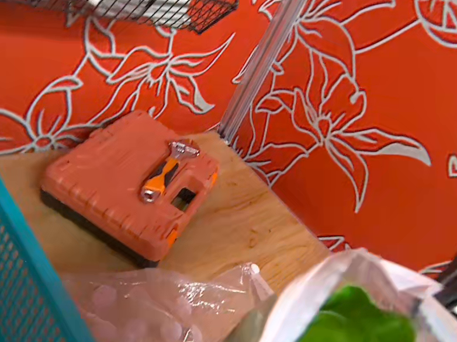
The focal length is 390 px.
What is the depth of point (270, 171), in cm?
93.9
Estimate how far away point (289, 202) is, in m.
0.923
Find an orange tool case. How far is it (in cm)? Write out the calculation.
Position in the image: (124, 168)
Endpoints: (78, 146), (190, 219)
Apparent size = √((190 − 78)² + (219 − 146)²) = 134 px
Real size ≈ 19.2 cm
Depth = focal length × real size ÷ apparent size = 390 × 19.2 ÷ 134 = 55.9 cm
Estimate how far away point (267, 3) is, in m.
0.778
